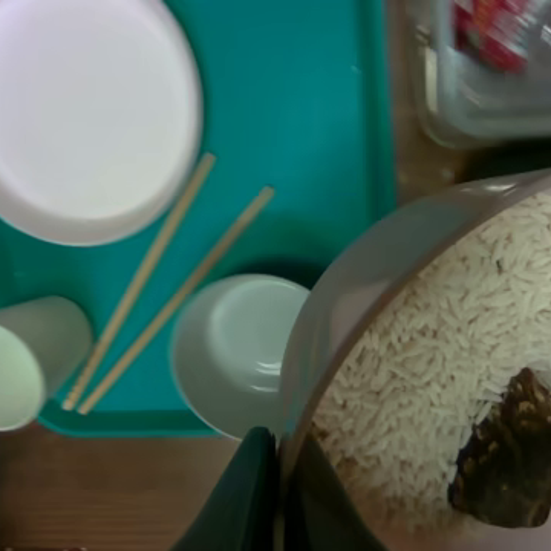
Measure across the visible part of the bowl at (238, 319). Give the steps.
Physical span ≈ 10.8 cm
Edge pixels: (216, 429), (248, 275)
Span in pixels = sqrt((248 - 216)^2 + (429 - 275)^2) = 157 px
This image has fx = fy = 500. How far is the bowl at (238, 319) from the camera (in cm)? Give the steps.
Distance from the camera = focal length * physical span / span in pixels = 500 * 10.8 / 157 = 34.4 cm
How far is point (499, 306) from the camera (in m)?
0.117
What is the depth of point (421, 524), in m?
0.125
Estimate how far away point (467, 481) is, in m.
0.125
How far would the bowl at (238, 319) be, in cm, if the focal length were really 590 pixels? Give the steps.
Distance from the camera = focal length * physical span / span in pixels = 590 * 10.8 / 157 = 40.6 cm
